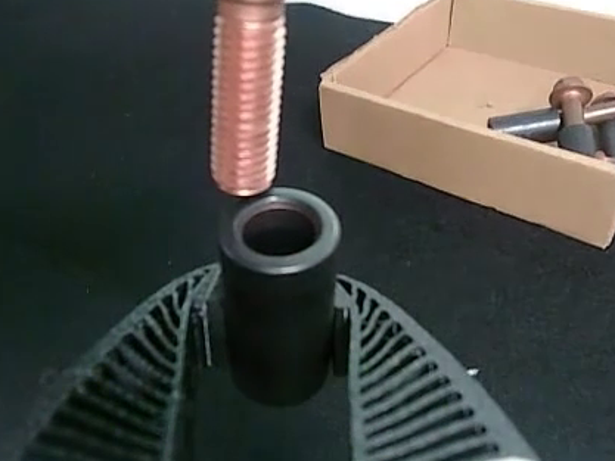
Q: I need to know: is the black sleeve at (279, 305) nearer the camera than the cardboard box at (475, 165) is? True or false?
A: true
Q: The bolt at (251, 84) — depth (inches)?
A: 3.2 in
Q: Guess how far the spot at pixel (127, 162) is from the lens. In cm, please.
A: 36.1 cm
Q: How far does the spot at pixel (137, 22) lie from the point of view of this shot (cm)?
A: 51.4 cm
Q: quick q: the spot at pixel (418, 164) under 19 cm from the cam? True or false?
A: false
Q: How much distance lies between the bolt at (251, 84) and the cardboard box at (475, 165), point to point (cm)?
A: 23.3 cm
